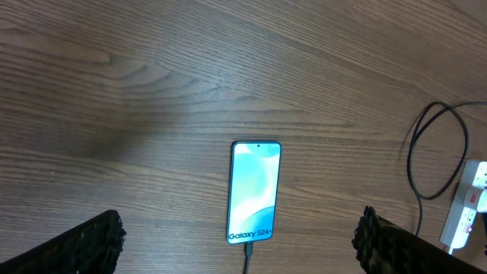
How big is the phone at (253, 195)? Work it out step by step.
True span ≈ 15.7 cm
Edges: (251, 241), (257, 141)
Apparent span = √((257 - 251)² + (241 - 141)²) = 100 px
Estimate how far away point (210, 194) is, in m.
0.35
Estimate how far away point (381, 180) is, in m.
0.47
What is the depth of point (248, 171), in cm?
35.8
